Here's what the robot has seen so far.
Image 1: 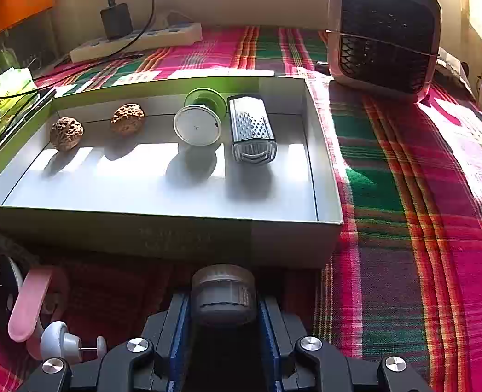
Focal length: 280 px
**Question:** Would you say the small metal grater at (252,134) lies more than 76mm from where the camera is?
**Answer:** Yes

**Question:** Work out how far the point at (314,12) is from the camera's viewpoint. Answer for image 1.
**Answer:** About 464mm

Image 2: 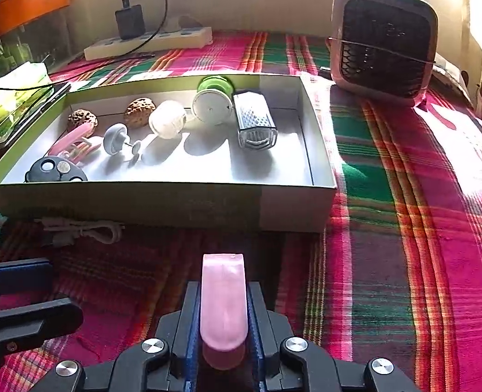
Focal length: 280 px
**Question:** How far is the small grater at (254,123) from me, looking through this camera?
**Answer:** About 197mm

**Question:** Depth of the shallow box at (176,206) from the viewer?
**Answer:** About 147mm

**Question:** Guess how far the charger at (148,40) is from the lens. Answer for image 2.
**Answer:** About 431mm

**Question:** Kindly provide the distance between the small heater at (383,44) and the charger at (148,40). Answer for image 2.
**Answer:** About 383mm

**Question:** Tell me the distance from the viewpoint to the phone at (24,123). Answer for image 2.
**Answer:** About 265mm

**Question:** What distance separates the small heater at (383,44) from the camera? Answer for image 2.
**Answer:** About 236mm

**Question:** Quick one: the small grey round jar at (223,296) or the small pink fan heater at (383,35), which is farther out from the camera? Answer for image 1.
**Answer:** The small pink fan heater

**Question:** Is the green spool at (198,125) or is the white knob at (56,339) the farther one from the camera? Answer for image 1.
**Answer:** The green spool

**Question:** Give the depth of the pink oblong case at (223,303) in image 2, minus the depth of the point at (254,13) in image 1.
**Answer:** -385mm

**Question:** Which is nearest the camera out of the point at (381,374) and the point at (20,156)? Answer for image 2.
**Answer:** The point at (381,374)

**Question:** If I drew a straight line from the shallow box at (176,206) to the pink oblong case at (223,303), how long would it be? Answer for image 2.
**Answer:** About 65mm

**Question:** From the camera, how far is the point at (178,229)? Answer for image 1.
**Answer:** About 118mm

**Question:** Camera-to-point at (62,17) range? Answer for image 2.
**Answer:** About 472mm

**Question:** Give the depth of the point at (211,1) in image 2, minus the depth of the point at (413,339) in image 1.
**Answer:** 385mm

